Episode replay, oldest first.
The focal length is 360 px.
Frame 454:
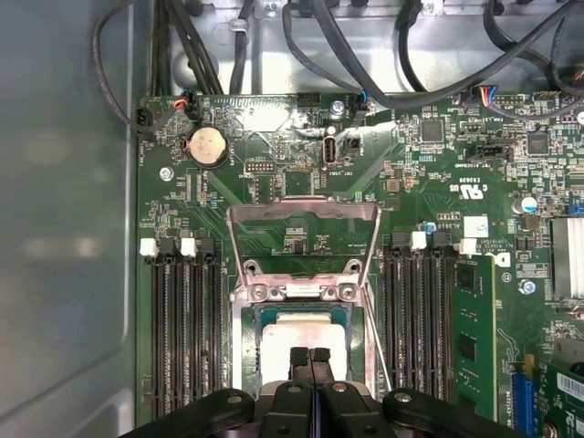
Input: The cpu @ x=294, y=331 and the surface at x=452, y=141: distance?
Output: 13.3 cm
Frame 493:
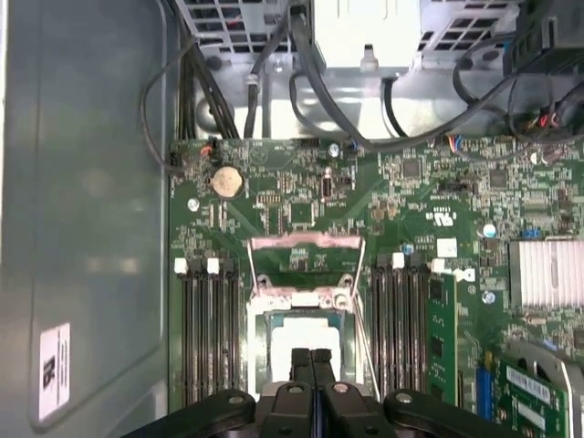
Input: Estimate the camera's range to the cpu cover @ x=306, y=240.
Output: 24.0 cm
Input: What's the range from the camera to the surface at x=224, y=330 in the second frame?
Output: 23.7 cm
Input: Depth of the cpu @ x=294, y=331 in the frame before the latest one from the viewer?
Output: 18.5 cm
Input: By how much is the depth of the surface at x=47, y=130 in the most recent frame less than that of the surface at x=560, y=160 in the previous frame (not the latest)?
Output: 7.7 cm
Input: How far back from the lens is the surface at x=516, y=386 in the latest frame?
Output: 19.8 cm
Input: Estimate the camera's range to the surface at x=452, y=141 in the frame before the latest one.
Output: 19.8 cm
